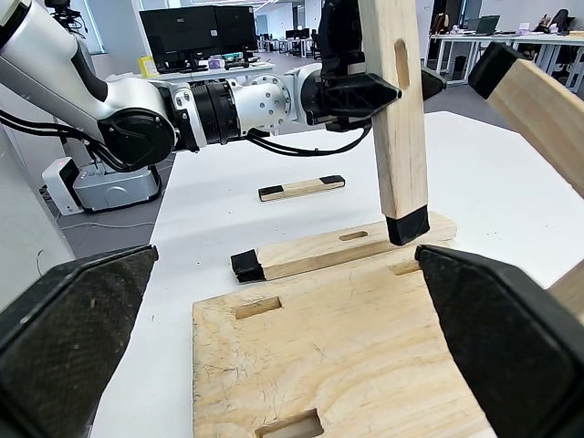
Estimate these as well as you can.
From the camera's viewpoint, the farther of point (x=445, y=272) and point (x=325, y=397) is point (x=325, y=397).
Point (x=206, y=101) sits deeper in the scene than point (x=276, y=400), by 4.9 in.
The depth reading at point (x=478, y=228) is 13.0 in.
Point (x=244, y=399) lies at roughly 6.4 in from the camera.
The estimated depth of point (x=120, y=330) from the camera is 3.0 in.
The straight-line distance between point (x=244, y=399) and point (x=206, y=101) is 10.7 in.
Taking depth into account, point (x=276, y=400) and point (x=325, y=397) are 1.1 in apart.
